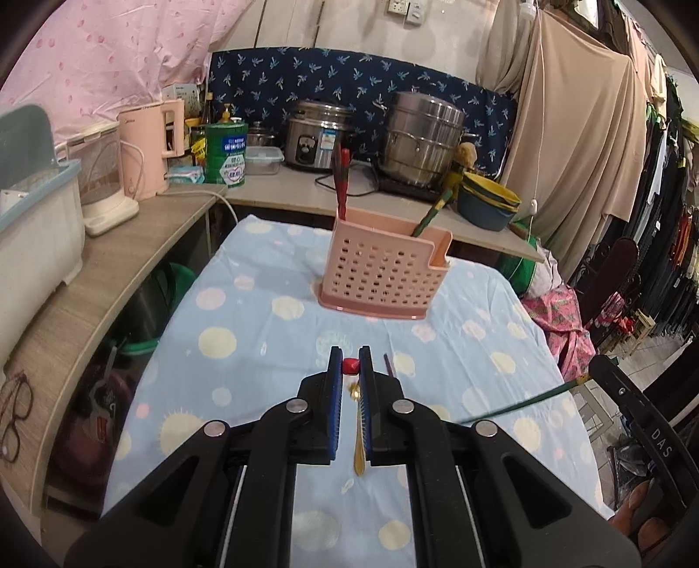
**Which has the larger distance to the camera, the pink perforated utensil holder at x=385, y=271 or the pink kettle at x=151, y=144?**
the pink kettle

**How much distance separates the camera from the steel steamer pot at x=420, y=140? Roughly is fine.**
approx. 751 millimeters

**For this image, determine the depth of the green chopstick at x=430, y=214. Roughly is fine.**
approx. 390 millimeters

**2000 millimeters — is the rice cooker at x=317, y=138 closer than that to the camera? (Y/N)**
Y

**The red chopstick at x=351, y=366 is how far from the camera? Roughly is fine.**
approx. 123 millimeters

